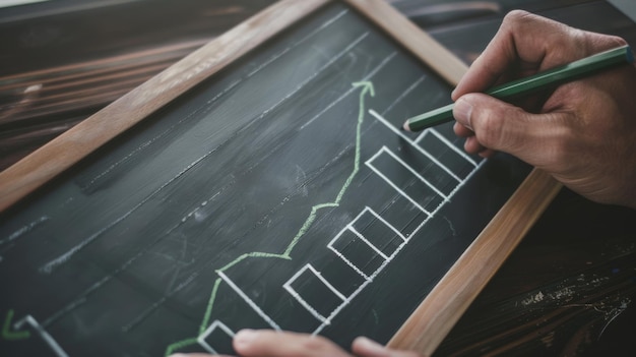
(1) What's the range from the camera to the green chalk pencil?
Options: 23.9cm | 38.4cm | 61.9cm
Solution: 38.4cm
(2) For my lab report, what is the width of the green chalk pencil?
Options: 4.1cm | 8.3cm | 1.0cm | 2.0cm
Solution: 1.0cm
